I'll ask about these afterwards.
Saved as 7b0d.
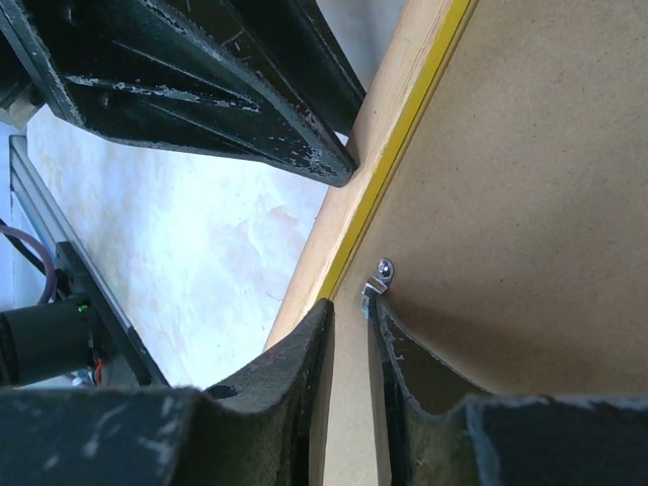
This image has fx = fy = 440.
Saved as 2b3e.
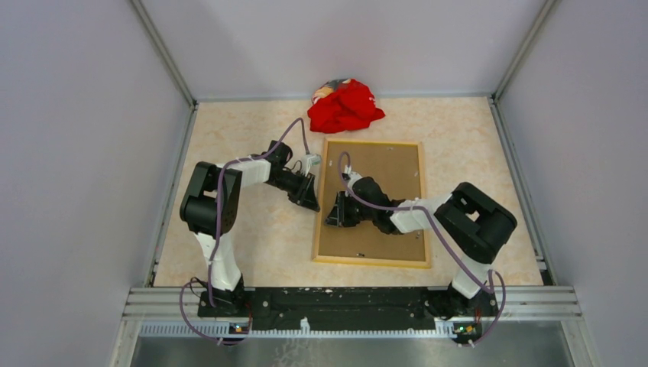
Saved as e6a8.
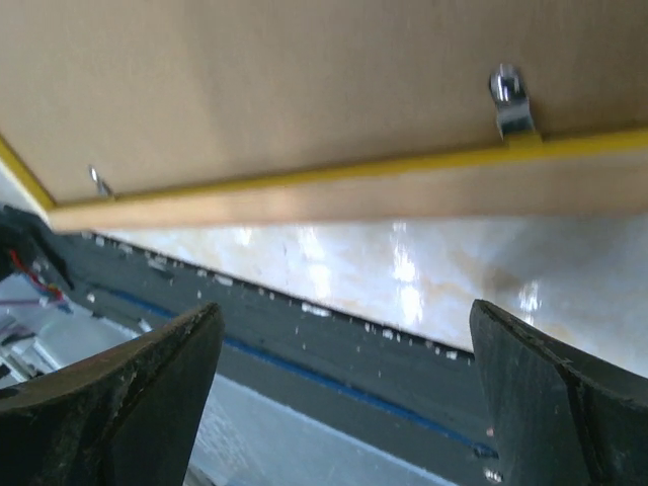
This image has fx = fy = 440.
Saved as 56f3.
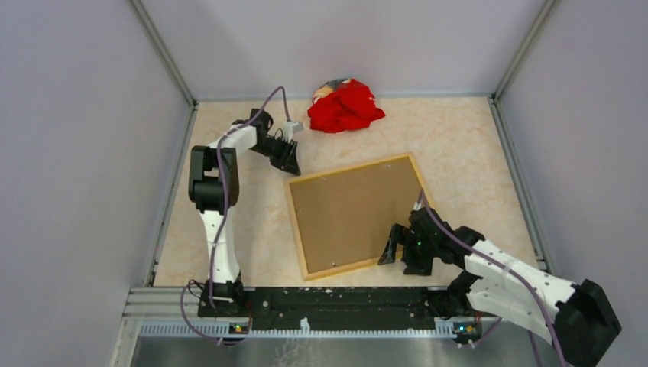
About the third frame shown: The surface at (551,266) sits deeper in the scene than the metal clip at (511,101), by 26 mm.
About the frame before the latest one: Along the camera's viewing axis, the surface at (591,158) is 91 mm out.
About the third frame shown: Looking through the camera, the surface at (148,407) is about 96 mm away.
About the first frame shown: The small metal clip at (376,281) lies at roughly 151 mm from the camera.
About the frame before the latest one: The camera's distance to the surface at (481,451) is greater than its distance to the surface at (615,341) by 76 mm.
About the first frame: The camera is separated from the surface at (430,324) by 137 mm.
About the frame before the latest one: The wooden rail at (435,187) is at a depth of 120 mm.
